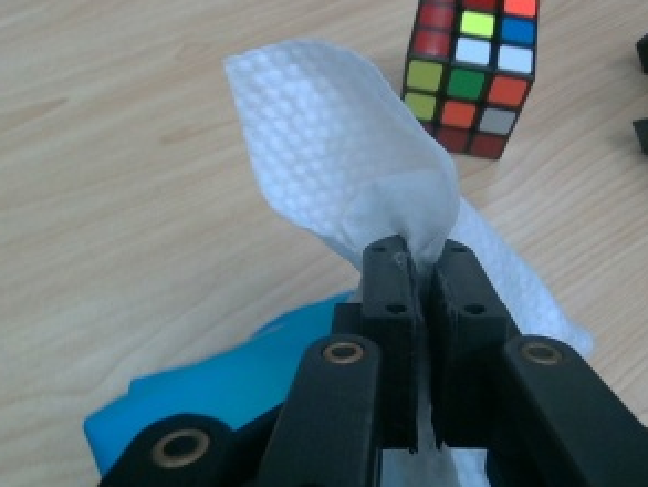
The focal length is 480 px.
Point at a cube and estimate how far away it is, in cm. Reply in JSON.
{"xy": [467, 78], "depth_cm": 20.8}
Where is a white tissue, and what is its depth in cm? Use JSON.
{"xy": [354, 169], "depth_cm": 12.5}
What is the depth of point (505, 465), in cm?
7.5
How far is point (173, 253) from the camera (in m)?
0.22
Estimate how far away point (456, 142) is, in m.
0.24
